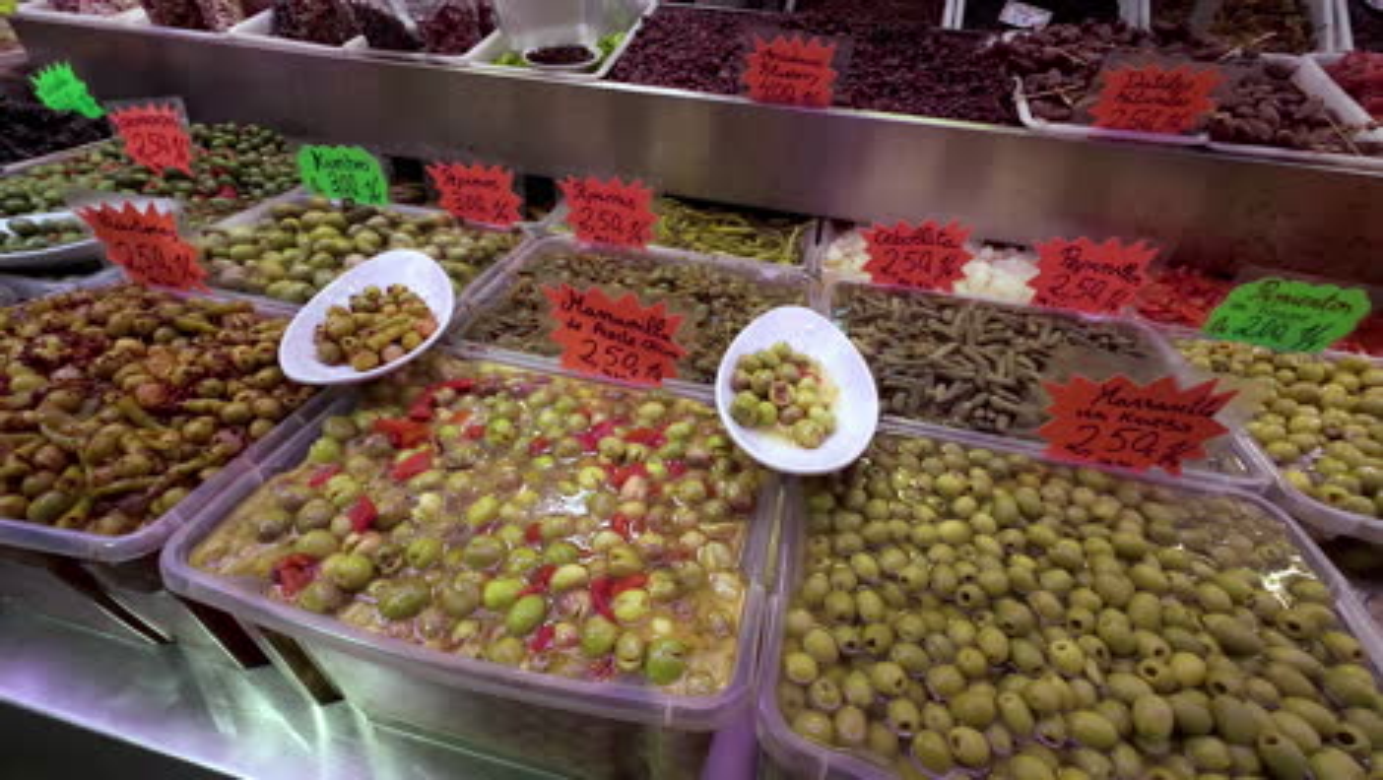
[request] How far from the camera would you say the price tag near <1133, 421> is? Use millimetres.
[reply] It's roughly 577 millimetres from the lens.
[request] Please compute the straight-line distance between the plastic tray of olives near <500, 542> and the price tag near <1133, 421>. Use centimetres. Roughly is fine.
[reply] 44 centimetres
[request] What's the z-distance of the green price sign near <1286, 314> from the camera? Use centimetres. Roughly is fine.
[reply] About 69 centimetres from the camera.
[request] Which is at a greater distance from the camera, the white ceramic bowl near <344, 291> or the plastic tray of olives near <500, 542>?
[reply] The white ceramic bowl, I'd say.
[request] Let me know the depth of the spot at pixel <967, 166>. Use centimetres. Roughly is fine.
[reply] Looks like 84 centimetres.
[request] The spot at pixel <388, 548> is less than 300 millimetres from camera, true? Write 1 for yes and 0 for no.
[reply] 0
